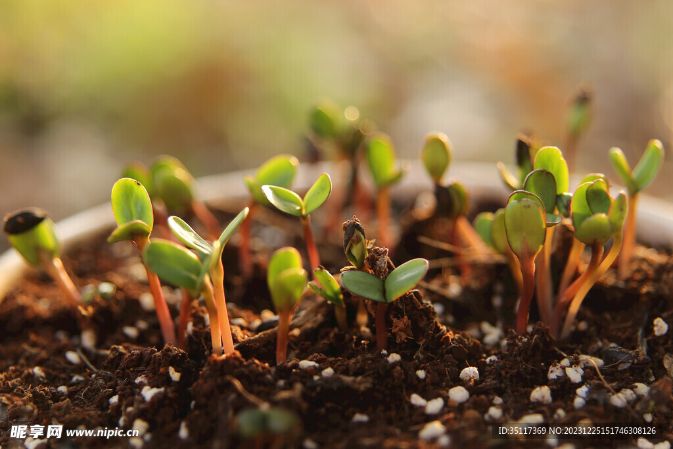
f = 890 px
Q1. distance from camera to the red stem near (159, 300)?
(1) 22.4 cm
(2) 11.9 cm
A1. 1

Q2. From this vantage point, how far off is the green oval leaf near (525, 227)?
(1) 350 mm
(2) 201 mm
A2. 2

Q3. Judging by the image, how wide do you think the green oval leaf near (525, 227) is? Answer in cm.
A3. 0.9 cm.

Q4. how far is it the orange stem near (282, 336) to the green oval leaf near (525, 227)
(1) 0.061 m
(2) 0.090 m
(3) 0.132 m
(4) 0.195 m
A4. 1

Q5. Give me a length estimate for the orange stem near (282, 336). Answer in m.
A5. 0.013 m.

